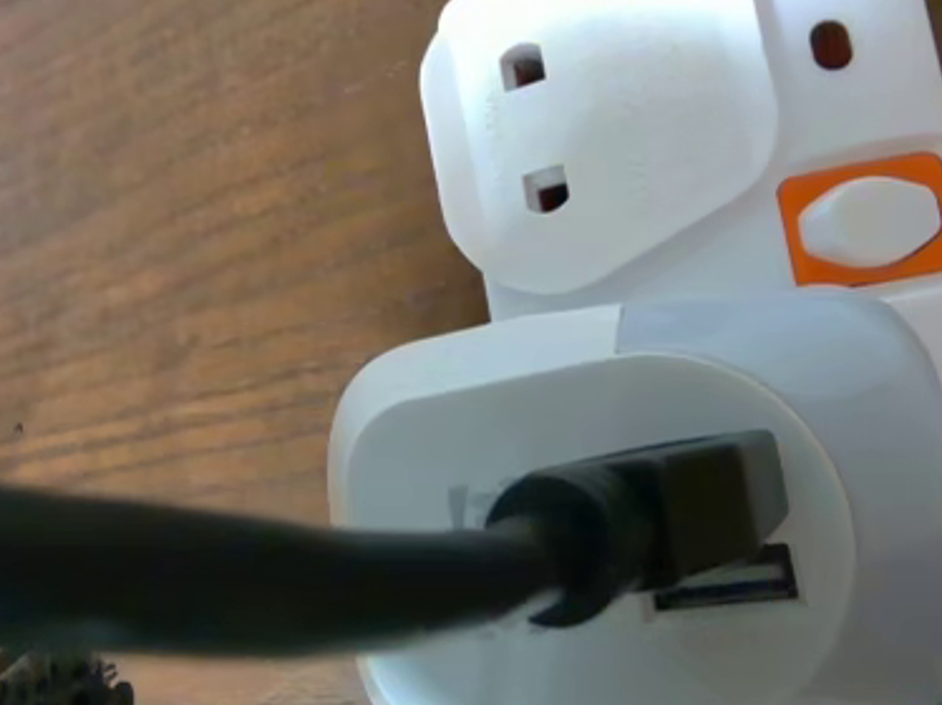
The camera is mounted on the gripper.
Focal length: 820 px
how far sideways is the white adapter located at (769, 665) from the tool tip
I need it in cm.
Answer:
Right by 2.7 centimetres.
